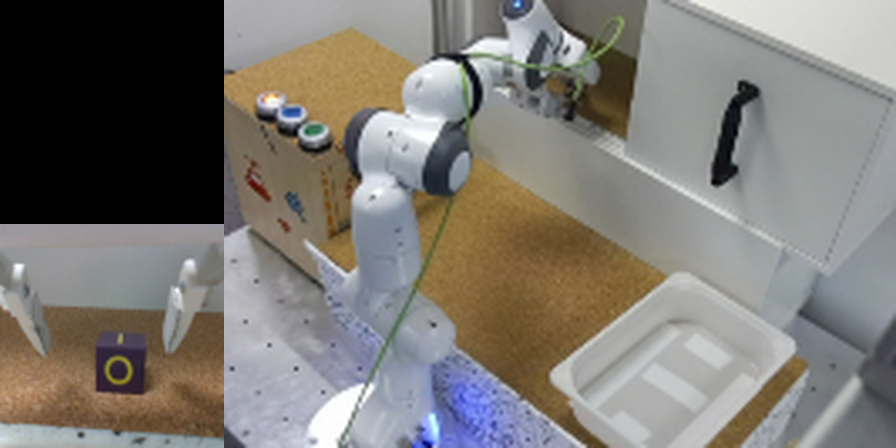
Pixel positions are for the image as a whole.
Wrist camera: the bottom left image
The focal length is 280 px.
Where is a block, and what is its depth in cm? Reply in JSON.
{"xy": [118, 366], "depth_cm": 19.6}
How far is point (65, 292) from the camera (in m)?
0.453
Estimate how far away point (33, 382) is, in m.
0.217
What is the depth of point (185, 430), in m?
0.168
